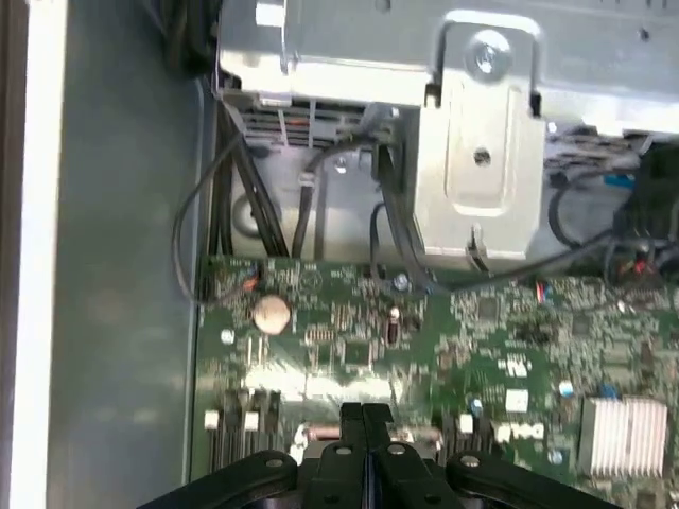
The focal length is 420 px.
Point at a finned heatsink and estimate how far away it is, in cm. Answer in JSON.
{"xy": [623, 435], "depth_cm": 24.3}
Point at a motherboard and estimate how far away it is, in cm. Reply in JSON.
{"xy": [550, 375], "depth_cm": 24.8}
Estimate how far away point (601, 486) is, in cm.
25.1
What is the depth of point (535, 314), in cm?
24.6
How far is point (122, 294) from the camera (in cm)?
13.9
